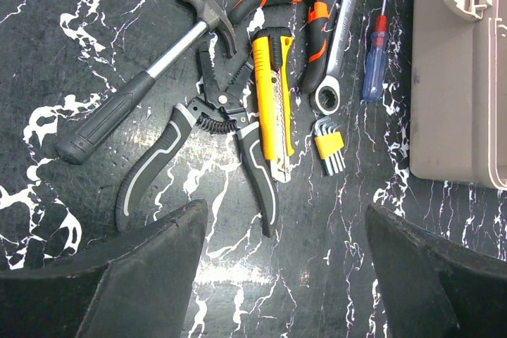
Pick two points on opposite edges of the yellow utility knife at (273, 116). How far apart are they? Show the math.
Physical size ≈ 13.7 cm
Edge pixels: (272, 27), (274, 179)
Size in pixels = sqrt((274 - 272)^2 + (179 - 27)^2) = 152 px
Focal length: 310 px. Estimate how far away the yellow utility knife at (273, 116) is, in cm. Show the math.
Distance from the camera = focal length * physical size / size in pixels = 310 * 13.7 / 152 = 27.9 cm
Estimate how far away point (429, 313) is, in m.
0.082
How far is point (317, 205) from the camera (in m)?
0.314
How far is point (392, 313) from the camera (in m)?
0.112
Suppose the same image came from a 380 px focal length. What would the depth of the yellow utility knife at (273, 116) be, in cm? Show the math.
Distance from the camera = focal length * physical size / size in pixels = 380 * 13.7 / 152 = 34.2 cm
